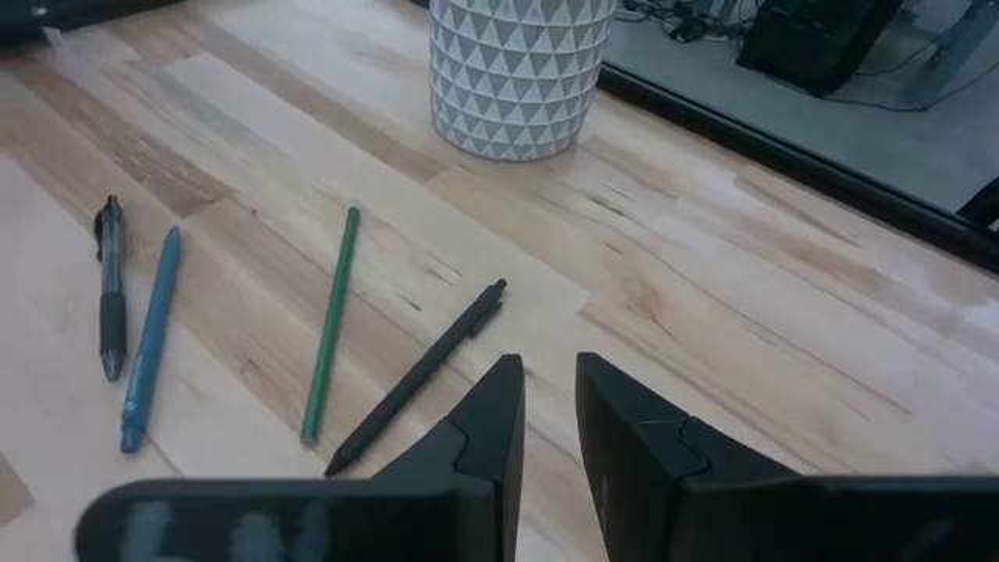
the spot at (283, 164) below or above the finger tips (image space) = above
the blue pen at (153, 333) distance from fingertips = 25 cm
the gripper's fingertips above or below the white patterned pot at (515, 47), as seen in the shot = below
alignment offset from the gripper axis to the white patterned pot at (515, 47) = left 0 cm, up 8 cm
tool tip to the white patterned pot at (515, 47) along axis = 27 cm
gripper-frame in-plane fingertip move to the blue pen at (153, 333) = left 19 cm, down 6 cm
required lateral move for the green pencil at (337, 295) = left
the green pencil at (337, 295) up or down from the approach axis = down
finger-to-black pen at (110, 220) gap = 32 cm
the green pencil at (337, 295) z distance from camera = 30 cm
